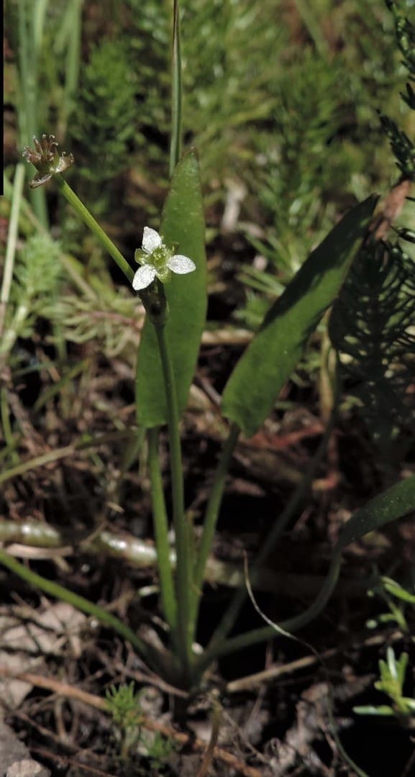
How far away does the pointed leaf blade @ (292,322) sit from the point where this was shot? Answer in a sentence.
From where the picture was taken, the pointed leaf blade @ (292,322) is about 21.8cm away.
How much distance lies between the pointed leaf blade @ (292,322) and the plant stem @ (176,510), point to point? Answer in a sentence.
From the pointed leaf blade @ (292,322) to the plant stem @ (176,510) it is 3.7cm.
Depth reading at the plant stem @ (176,510)? Answer in a sentence.
The distance from the camera to the plant stem @ (176,510) is 22.0cm.
The pointed leaf blade @ (292,322): how long? Answer in a sentence.
At its longest, the pointed leaf blade @ (292,322) measures roughly 4.4cm.
Estimate the actual length of the plant stem @ (176,510). Answer in a sentence.
Lengthwise, the plant stem @ (176,510) comes in at around 6.1cm.
